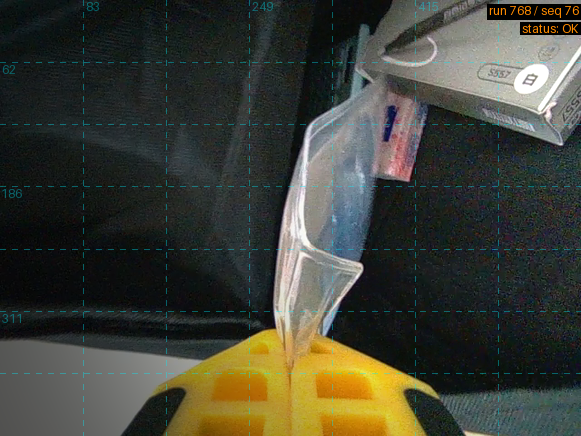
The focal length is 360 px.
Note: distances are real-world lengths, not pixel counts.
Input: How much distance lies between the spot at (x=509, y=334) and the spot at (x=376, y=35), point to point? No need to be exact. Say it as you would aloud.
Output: twenty-two centimetres
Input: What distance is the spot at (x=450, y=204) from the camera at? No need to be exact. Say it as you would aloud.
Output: twenty-four centimetres
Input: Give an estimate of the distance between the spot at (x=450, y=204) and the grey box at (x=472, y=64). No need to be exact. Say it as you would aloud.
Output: nine centimetres
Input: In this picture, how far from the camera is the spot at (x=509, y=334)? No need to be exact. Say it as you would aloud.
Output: twenty centimetres
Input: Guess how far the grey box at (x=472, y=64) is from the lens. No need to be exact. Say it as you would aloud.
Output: twenty-one centimetres
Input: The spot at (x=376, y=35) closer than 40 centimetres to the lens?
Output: yes
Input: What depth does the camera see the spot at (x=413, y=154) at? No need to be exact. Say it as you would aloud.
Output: twenty-six centimetres
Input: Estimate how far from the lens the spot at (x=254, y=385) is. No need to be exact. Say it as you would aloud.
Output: seven centimetres
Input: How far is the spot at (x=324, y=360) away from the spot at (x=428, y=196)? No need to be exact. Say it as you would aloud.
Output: twenty centimetres
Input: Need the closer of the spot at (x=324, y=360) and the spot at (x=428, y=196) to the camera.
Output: the spot at (x=324, y=360)
